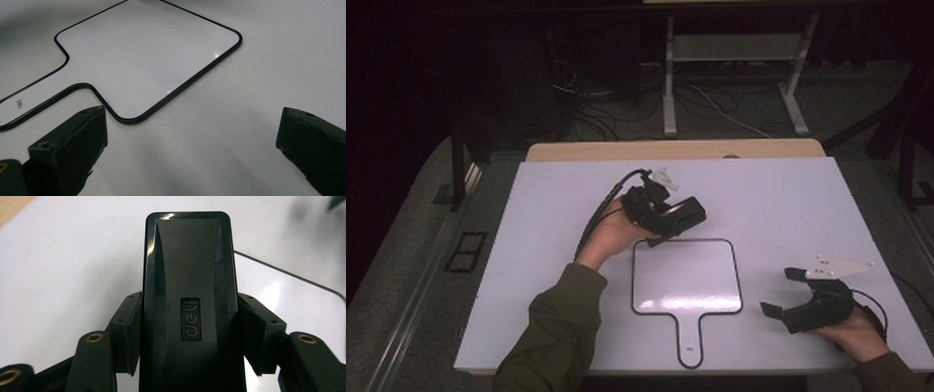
Q: Find which of the surface at column 253, row 336 and the surface at column 11, row 258 lies farther from the camera.
A: The surface at column 11, row 258
Q: Now determine: the surface at column 294, row 342 or the eraser located at column 190, row 302, which is farther from the camera?
A: The eraser located at column 190, row 302
Q: Based on this photo, what's the distance between the eraser located at column 190, row 302 and the surface at column 68, row 326?
A: About 150 millimeters
